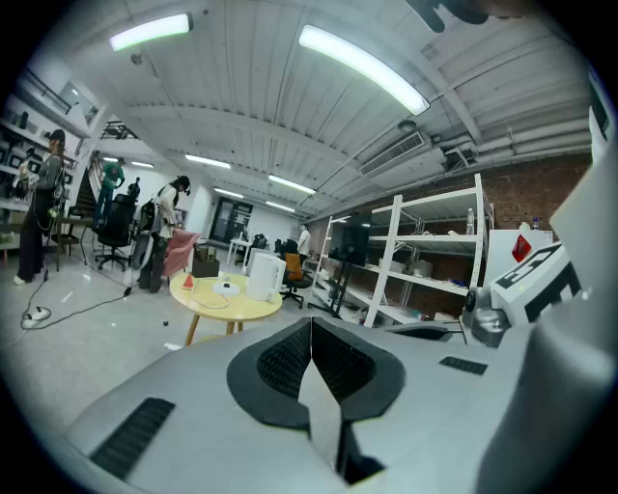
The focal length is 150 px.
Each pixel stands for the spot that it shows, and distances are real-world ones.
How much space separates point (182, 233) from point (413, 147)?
3.53 m

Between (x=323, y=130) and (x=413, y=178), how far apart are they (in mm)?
1654

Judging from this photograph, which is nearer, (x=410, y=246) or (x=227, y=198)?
(x=410, y=246)

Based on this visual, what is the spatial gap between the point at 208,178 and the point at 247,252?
3358 mm

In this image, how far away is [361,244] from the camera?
1.78 metres

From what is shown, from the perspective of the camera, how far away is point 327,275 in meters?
3.07

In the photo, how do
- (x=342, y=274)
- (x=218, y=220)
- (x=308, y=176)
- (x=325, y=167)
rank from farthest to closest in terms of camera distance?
(x=218, y=220), (x=308, y=176), (x=325, y=167), (x=342, y=274)

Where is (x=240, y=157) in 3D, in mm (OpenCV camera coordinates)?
(-1802, -2329, 3269)

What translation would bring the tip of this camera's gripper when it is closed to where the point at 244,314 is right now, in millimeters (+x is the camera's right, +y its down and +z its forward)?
(-269, 219, 417)

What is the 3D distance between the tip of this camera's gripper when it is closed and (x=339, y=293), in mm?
2828

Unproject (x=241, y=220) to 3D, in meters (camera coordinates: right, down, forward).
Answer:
(-2.691, -1.033, 5.432)

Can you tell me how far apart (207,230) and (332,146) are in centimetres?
550.2

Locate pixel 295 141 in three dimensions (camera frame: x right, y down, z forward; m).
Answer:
(-0.232, -1.766, 2.130)

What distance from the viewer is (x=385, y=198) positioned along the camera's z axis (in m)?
2.86

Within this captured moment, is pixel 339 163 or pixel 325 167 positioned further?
pixel 325 167

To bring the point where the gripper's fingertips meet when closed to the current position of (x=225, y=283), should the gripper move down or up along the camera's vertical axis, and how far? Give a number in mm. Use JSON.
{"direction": "down", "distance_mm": 140}

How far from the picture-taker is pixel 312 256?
5431 mm

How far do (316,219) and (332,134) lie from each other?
4.10 metres

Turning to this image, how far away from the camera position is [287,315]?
2096 mm

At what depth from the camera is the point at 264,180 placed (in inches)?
176.04

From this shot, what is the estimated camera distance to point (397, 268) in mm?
1717

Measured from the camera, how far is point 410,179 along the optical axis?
203.0 centimetres

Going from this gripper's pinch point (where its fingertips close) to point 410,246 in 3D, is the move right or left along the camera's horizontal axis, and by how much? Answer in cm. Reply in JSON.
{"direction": "right", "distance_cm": 144.1}

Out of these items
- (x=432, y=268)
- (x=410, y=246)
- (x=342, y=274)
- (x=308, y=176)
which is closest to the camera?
(x=432, y=268)

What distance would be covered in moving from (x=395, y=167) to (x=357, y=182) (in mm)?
1471

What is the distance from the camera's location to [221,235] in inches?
205.96

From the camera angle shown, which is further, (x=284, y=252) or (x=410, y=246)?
(x=284, y=252)
